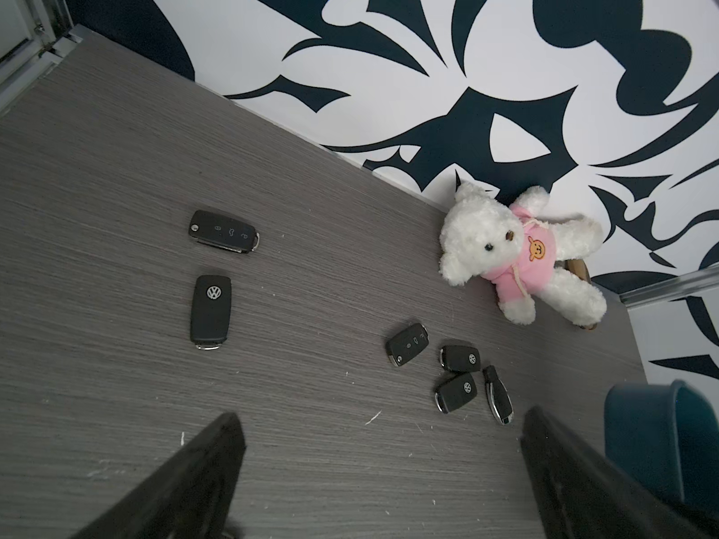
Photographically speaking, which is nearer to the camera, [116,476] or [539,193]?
[116,476]

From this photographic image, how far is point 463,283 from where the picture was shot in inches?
19.34

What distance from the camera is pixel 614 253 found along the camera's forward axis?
0.65 metres

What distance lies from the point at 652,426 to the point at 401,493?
25.9cm

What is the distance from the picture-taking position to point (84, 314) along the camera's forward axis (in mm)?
285

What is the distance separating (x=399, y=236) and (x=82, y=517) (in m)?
0.42

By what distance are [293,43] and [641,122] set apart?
1.623 ft

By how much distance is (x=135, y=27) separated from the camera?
401 mm

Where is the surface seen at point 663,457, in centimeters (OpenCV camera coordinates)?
(27.3, 15.8, 25.7)

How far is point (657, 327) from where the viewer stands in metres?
0.71

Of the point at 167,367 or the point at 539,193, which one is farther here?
the point at 539,193

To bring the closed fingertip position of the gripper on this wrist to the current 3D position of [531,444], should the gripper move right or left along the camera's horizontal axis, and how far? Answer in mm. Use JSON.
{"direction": "right", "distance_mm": 49}

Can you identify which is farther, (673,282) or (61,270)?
(673,282)

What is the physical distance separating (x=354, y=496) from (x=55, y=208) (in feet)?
1.30

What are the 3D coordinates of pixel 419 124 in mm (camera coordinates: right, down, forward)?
(94, -209, 451)

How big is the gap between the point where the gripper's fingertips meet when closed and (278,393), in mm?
257

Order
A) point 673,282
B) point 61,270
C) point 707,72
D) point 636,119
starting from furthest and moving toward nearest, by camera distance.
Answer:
point 673,282, point 636,119, point 707,72, point 61,270

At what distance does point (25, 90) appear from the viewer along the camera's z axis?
334mm

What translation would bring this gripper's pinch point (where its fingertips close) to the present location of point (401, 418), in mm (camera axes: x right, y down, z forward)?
(46, 123, 276)

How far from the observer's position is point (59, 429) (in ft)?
0.83

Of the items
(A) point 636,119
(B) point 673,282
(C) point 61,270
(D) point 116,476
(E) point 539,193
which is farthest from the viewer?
(B) point 673,282

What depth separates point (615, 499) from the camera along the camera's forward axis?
0.197ft

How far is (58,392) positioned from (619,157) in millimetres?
730

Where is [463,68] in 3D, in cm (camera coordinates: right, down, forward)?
(13.6, -24.6, 37.7)

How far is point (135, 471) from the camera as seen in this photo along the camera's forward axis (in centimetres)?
26.2

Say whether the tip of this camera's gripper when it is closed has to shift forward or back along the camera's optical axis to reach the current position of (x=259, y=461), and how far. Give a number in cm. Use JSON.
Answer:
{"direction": "forward", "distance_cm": 20.2}

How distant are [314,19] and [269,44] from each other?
7.0 cm
